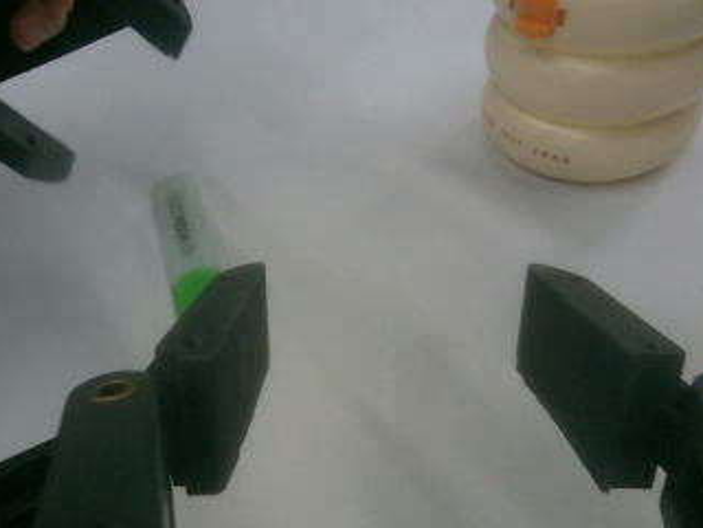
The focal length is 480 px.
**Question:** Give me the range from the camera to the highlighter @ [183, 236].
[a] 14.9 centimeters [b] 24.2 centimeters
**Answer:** b

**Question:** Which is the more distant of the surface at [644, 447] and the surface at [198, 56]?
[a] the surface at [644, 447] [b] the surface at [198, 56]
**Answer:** b

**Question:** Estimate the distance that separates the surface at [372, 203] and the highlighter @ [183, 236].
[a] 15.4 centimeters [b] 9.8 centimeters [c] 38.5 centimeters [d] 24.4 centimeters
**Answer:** b

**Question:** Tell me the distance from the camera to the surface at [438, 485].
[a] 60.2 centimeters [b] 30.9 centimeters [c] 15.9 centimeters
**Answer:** c

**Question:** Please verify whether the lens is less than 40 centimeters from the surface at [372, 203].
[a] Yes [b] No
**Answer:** a

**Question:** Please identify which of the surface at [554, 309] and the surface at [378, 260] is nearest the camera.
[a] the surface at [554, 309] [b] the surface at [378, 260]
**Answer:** a

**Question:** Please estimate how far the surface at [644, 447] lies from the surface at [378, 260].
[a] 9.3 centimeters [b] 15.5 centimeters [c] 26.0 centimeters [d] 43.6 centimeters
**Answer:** b

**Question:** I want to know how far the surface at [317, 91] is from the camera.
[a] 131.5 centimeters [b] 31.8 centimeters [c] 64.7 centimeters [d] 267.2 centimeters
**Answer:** b

